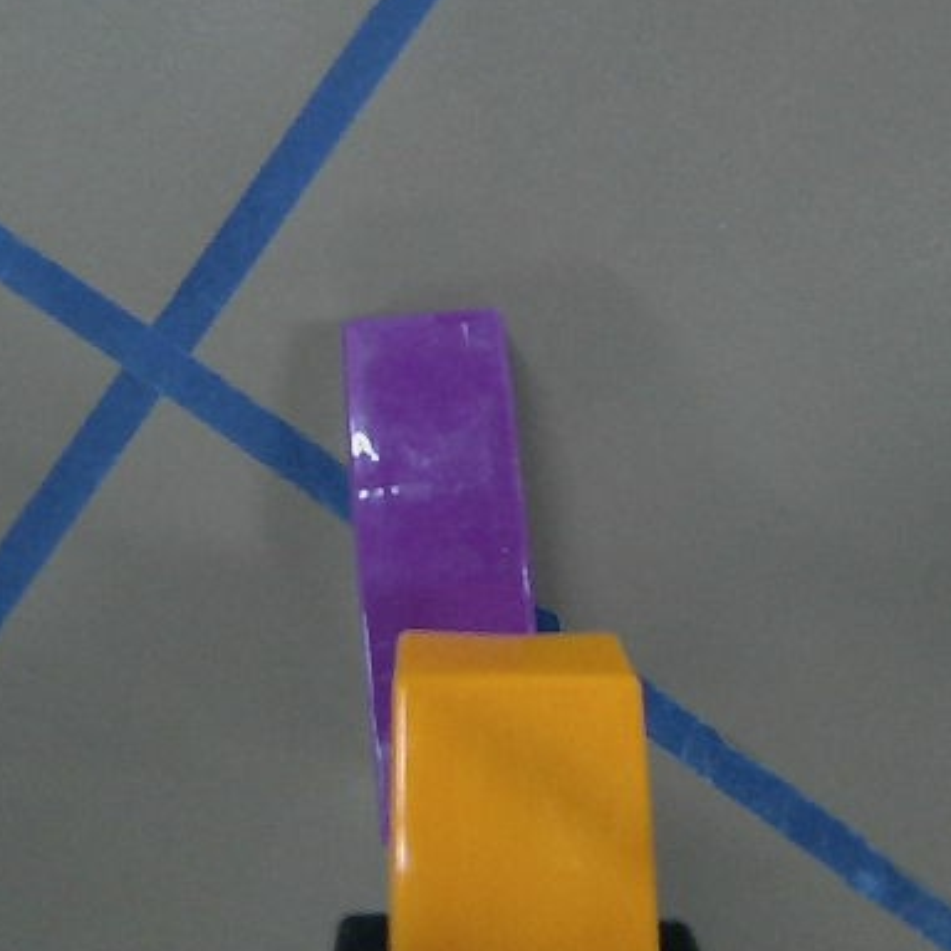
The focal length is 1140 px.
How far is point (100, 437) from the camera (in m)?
0.236
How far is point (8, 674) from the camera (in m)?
0.238
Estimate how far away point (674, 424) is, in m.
0.235
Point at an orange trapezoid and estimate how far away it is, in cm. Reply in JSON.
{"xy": [518, 788], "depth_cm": 14.2}
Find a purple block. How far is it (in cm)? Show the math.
Location: (437, 479)
Opposite edges: (356, 579), (531, 562)
Span in pixels = sqrt((531 - 356)^2 + (579 - 562)^2) = 176 px
Real span: about 3.1 cm
Distance from the camera = focal length * real span / span in pixels = 1140 * 3.1 / 176 = 20.1 cm
